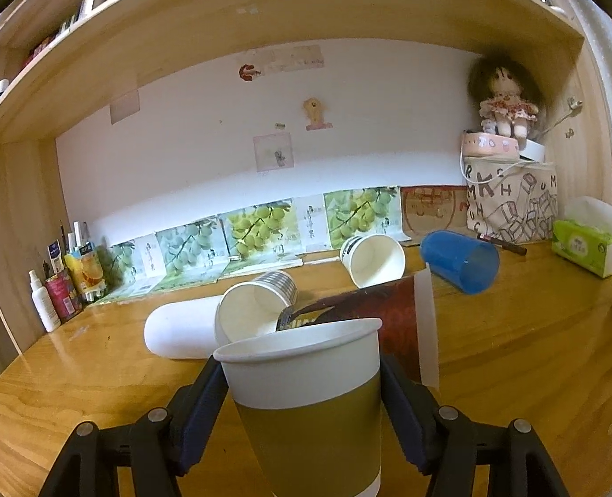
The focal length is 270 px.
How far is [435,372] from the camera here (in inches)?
5.11

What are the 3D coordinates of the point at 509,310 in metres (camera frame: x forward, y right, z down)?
(0.231, 0.222, 0.059)

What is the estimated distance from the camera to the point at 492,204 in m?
0.421

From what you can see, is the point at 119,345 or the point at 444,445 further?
the point at 119,345

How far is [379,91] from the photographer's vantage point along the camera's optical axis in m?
0.466

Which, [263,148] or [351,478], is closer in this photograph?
[351,478]

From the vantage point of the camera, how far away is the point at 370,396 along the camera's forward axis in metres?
0.084

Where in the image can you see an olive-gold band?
(313,422)

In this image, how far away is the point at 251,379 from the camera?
79mm

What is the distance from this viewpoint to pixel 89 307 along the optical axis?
450mm

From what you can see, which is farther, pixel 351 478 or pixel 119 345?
pixel 119 345

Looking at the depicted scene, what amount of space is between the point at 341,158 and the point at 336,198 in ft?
0.260

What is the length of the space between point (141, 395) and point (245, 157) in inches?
17.20

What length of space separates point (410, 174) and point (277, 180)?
265 mm

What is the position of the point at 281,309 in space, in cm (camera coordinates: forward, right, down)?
(22.4, -2.0, 5.1)

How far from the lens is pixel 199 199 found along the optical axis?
51.5cm

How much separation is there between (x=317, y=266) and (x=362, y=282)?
0.440 feet

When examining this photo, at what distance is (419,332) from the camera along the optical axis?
0.136 metres
